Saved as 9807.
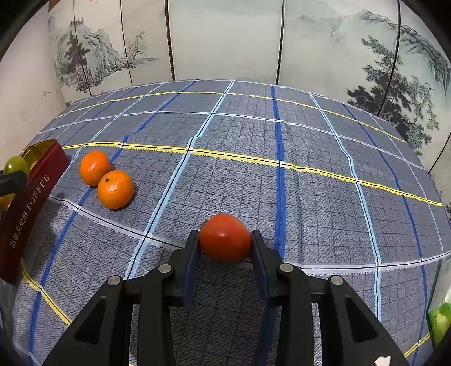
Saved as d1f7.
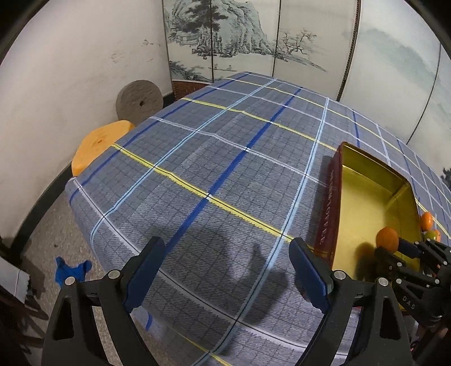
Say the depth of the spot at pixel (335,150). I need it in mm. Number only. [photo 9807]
204
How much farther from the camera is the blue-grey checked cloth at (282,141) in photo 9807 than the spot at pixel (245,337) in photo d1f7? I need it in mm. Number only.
89
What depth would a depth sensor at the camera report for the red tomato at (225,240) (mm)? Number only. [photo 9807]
99
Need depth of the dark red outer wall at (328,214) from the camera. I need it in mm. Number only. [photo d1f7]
176
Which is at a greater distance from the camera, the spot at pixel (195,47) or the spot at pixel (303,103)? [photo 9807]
spot at pixel (195,47)
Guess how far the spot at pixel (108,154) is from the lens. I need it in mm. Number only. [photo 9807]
201
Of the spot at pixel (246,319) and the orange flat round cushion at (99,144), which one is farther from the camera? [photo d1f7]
orange flat round cushion at (99,144)
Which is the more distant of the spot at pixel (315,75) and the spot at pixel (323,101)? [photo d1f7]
spot at pixel (315,75)
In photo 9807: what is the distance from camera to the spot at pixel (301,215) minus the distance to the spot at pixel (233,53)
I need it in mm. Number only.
-431
